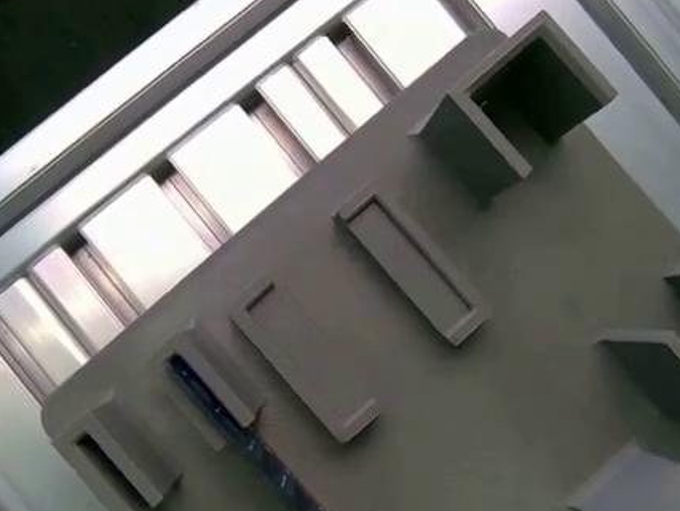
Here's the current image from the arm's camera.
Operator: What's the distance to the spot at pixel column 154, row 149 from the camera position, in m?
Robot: 0.220 meters
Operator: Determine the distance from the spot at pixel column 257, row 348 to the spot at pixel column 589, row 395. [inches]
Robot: 4.5 inches
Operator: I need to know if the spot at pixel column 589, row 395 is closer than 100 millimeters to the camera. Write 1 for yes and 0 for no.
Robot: 0
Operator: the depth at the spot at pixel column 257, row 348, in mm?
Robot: 206 millimeters
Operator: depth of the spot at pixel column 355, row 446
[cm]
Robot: 20.9 centimeters
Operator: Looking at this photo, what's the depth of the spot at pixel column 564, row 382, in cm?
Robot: 21.6 centimeters
